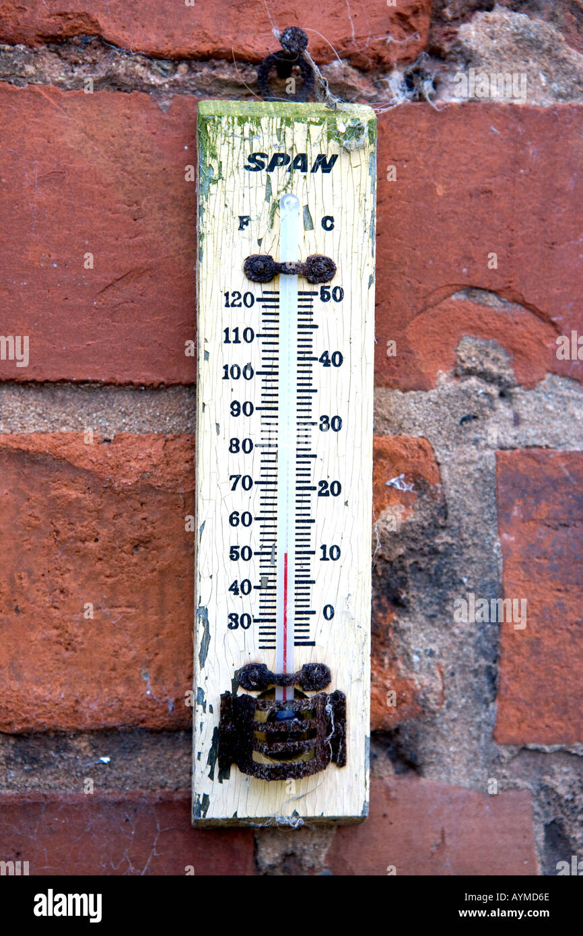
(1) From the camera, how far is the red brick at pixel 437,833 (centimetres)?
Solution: 26.8 centimetres
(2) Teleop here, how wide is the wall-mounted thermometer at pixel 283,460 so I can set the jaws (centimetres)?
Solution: 4.0 centimetres
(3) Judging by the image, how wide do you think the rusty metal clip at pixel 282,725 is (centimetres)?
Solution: 3.0 centimetres
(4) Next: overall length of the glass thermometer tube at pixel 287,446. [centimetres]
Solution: 12.1 centimetres
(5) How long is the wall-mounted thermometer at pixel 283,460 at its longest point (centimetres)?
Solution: 17.0 centimetres
